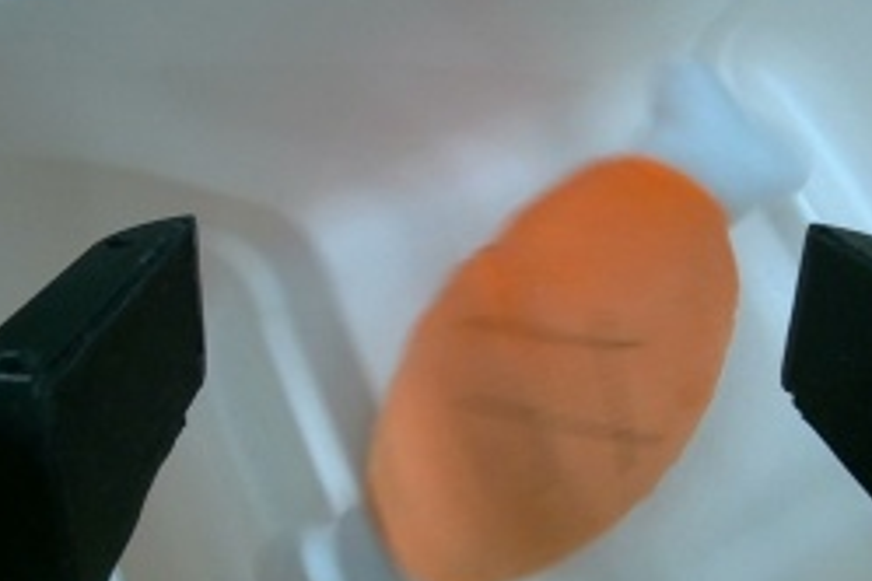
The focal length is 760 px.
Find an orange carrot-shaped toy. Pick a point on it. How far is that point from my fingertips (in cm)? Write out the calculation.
Where the fingertips would meet: at (479, 246), depth: about 11.2 cm
Orange carrot-shaped toy: at (565, 369), depth: about 19.6 cm
Ahead = object depth - fingertip depth = 19.6 - 11.2 = 8.4 cm
Right of the fingertips: about 2.9 cm
Down from the fingertips: about 3.7 cm
Distance = sqrt(ahead^2 + right^2 + down^2) = sqrt(8.4^2 + 2.9^2 + 3.7^2) = 9.6 cm
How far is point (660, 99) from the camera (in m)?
0.264
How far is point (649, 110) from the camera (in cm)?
26.6
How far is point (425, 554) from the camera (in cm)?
19.5
